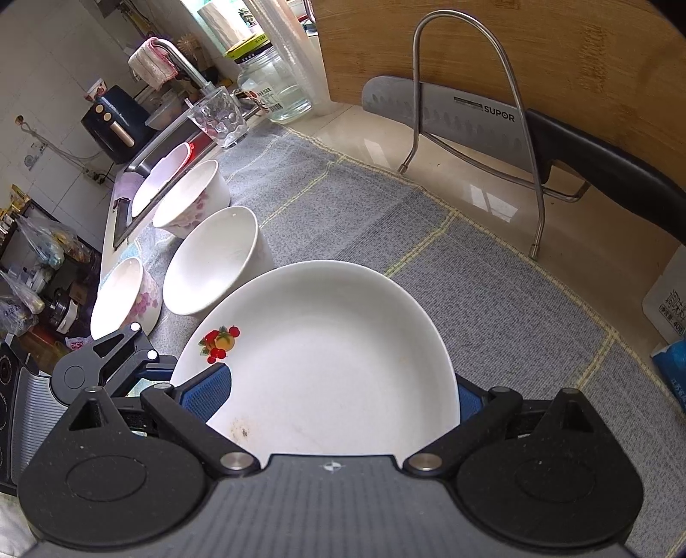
**Question:** Please report the distance between the lens and the spot at (212, 443). Answer in cm.
**Answer:** 6.2 cm

**Question:** how far away is the spot at (458, 160) from the camera in this shot
Answer in cm.
**Answer:** 25.5 cm

**Question:** does the spot at (597, 262) exceed 7 cm in distance from the camera
Write 1 for yes and 0 for no.
**Answer:** 1

**Question:** Would you say the spot at (82, 409) is behind the plain bowl seen at (219, 262), depth-wise, from the camera's view? Write 1 for yes and 0 for no.
**Answer:** 0

